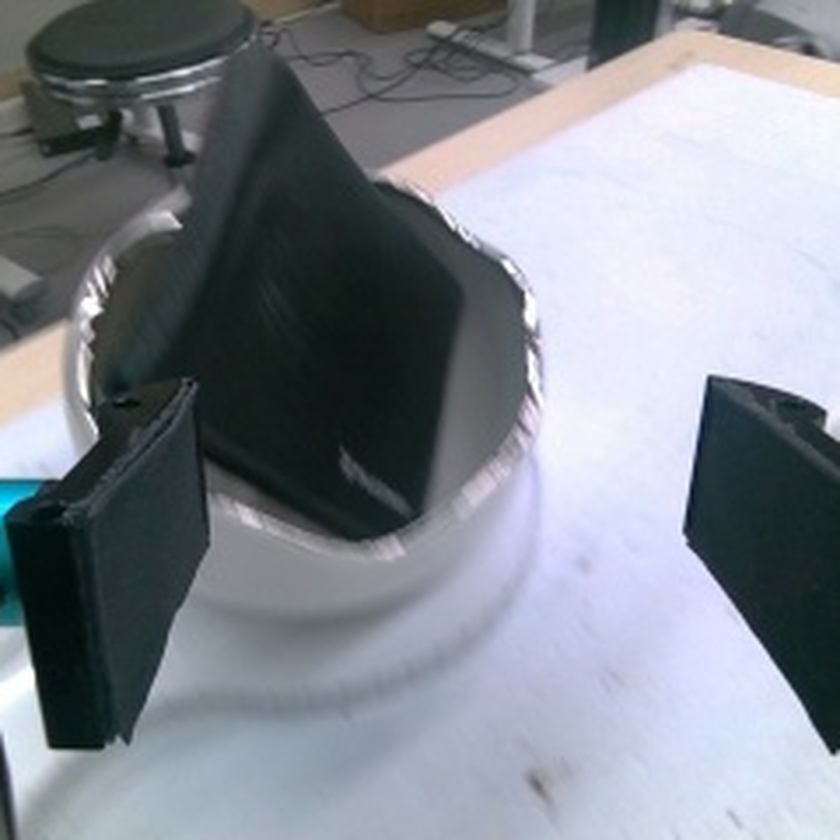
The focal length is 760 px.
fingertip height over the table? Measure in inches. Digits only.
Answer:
5.4
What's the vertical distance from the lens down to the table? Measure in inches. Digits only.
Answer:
8.7
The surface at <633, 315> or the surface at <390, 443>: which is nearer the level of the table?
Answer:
surface at <633, 315>
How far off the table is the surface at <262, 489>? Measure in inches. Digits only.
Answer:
3.4
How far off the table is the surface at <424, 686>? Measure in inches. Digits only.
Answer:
0.0
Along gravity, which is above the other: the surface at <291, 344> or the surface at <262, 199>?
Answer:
surface at <262, 199>
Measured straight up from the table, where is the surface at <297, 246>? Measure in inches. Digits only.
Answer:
4.7
